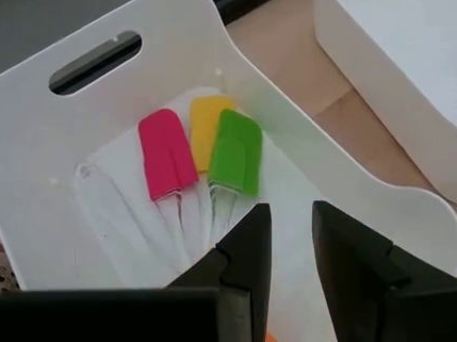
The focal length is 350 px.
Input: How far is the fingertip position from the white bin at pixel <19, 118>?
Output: approximately 15.2 cm
